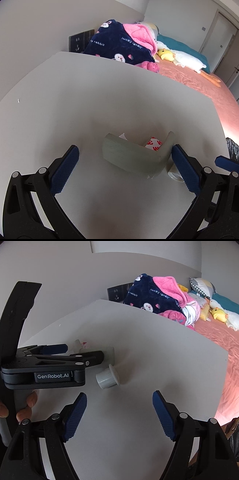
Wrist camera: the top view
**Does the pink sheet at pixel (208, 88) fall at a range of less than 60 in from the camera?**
Yes

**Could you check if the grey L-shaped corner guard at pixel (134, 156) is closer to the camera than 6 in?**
Yes

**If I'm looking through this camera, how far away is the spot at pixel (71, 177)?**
4.1 in

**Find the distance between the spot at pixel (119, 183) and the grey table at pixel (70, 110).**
4.6 in

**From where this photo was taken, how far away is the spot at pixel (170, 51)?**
42.6 in

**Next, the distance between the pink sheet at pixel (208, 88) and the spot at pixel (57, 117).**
56.9 in

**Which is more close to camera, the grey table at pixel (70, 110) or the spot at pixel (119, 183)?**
The spot at pixel (119, 183)

